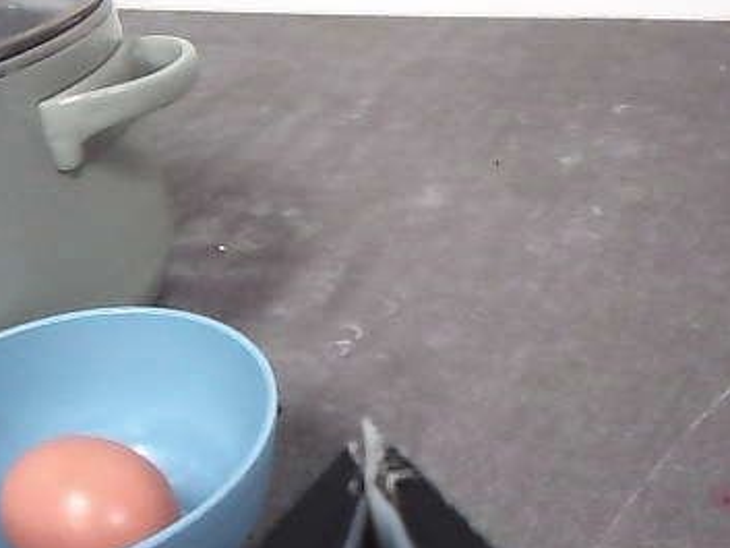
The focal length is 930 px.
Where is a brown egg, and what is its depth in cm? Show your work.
Location: (83, 501)
Opposite edges: (3, 534), (152, 463)
Size in pixels = √((152 − 3)² + (534 − 463)²) = 165 px
Physical size ≈ 4.6 cm
Depth = focal length × physical size ÷ size in pixels = 930 × 4.6 ÷ 165 = 25.9 cm
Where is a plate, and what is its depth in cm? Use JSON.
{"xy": [139, 385], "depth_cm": 31.8}
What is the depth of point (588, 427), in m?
0.34
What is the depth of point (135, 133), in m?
0.34
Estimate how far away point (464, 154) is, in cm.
55.6
